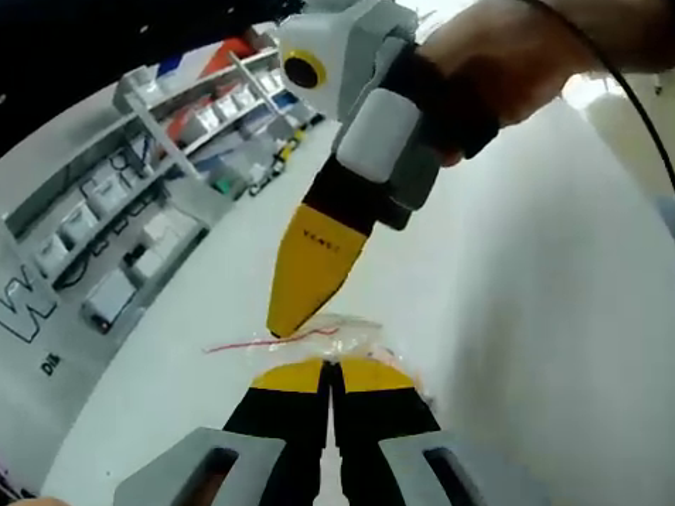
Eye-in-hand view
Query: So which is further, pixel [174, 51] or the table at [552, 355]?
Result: pixel [174, 51]
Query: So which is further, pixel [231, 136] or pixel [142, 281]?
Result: pixel [231, 136]
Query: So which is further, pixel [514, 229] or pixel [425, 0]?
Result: pixel [425, 0]
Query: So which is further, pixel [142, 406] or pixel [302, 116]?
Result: pixel [302, 116]
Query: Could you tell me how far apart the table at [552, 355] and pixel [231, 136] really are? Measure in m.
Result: 4.01 meters
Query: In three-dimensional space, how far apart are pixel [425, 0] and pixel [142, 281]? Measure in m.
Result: 6.11 meters
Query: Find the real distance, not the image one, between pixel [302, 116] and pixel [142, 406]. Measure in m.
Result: 4.29 meters
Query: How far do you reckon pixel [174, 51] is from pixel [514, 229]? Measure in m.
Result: 4.34 meters
